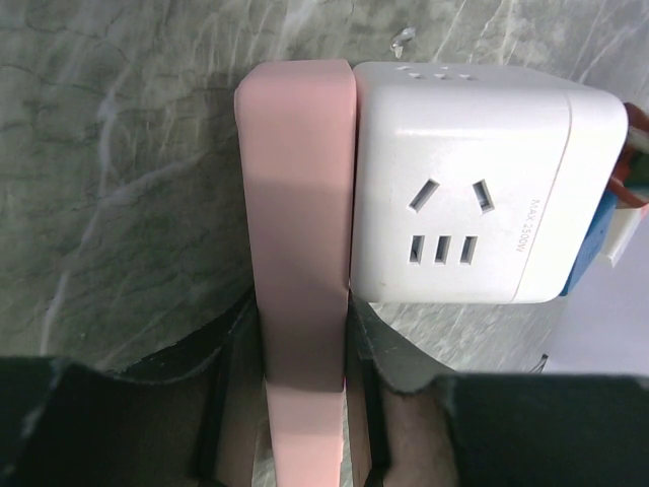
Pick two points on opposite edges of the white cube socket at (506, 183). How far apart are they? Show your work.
Physical span: about 5.6 cm
Opposite edges: (356, 181), (604, 185)
Span in the image = sqrt((604 - 356)^2 + (185 - 181)^2) = 248 px
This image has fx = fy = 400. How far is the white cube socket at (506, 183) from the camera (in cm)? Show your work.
Depth = focal length * physical span / span in the image = 400 * 5.6 / 248 = 9.0 cm
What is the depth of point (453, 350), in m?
0.351
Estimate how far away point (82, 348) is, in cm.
11.6
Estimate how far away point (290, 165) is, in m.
0.091
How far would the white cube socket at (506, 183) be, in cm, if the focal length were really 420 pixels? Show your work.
Depth = focal length * physical span / span in the image = 420 * 5.6 / 248 = 9.5 cm
